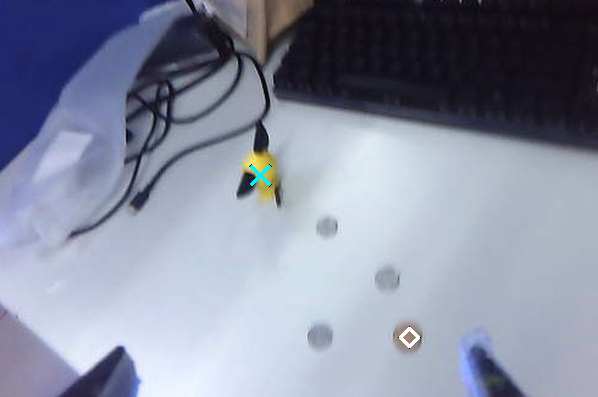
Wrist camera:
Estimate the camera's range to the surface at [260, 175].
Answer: about 462 mm
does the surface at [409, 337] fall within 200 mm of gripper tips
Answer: no
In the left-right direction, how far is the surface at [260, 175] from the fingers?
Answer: left 73 mm
